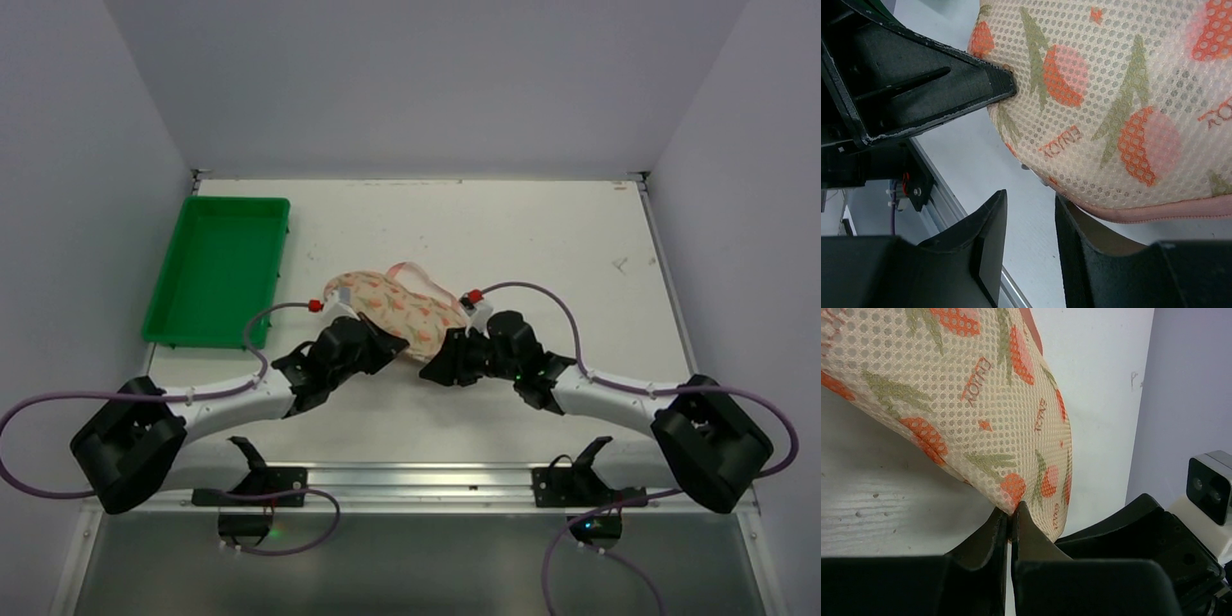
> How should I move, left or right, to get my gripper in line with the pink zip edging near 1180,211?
right
